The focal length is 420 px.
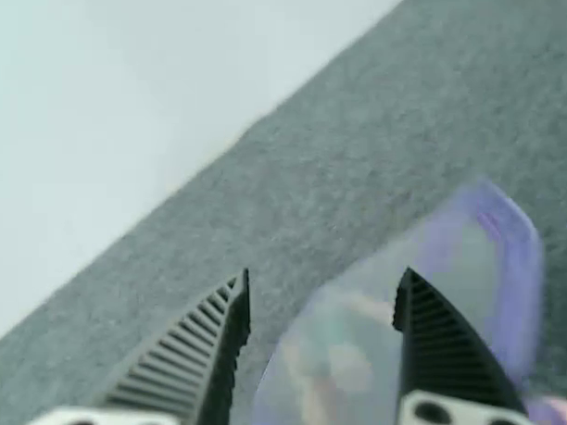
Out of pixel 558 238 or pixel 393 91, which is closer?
pixel 558 238

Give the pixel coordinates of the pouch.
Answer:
[470,260]

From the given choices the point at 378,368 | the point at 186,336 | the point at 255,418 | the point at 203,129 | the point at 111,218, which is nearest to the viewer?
the point at 186,336

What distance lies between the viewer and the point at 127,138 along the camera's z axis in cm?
46.0

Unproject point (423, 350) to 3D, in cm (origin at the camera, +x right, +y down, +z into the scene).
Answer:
(3.1, 3.1, 9.4)

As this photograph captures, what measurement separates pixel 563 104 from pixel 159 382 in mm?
476

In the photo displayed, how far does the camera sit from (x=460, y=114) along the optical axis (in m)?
0.456

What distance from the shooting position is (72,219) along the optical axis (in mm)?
451

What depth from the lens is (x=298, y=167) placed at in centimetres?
47.9

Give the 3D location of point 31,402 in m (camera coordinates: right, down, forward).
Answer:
(-0.227, 0.171, 0.377)

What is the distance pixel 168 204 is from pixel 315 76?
279 mm

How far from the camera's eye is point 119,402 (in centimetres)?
8.0

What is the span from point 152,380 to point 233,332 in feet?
0.090

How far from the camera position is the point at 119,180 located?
470 millimetres

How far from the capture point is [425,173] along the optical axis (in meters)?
0.417

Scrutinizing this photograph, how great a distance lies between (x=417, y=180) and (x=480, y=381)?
0.350m

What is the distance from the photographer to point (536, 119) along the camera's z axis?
418 mm

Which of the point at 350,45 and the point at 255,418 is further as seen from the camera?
the point at 350,45
